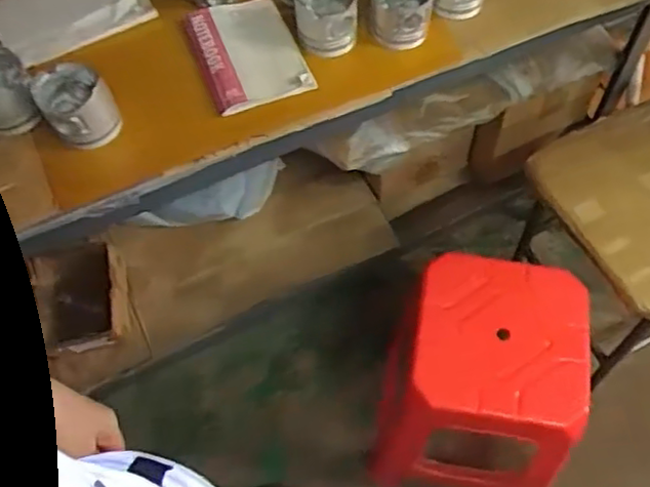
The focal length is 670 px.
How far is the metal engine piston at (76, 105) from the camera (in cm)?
91.6
